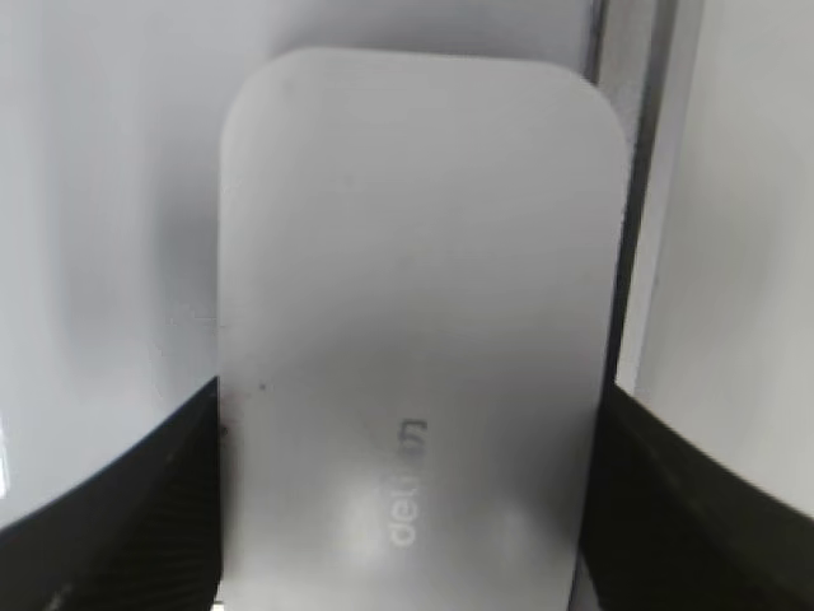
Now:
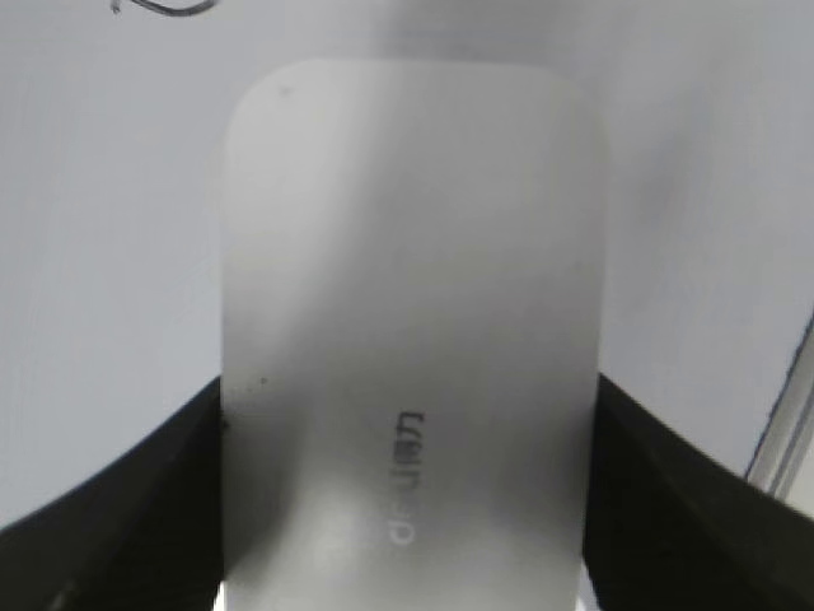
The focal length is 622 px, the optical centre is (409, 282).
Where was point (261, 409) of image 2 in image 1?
moved
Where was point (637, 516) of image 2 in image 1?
on the gripper
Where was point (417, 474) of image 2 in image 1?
moved
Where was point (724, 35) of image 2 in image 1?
out of view
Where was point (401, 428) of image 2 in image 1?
moved
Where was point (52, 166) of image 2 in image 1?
out of view
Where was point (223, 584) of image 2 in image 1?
moved
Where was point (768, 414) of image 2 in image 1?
out of view
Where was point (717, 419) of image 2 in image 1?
out of view
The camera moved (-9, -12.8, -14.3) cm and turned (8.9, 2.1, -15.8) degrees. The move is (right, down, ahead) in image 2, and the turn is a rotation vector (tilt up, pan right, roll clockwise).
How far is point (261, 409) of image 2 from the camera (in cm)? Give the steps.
Match in image 1: it moved, so can't triangulate
Estimated depth ≈ 9.5 cm
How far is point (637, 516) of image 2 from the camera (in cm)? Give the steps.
Match in image 1: it moves with the camera, so can't triangulate
Estimated depth ≈ 8.7 cm
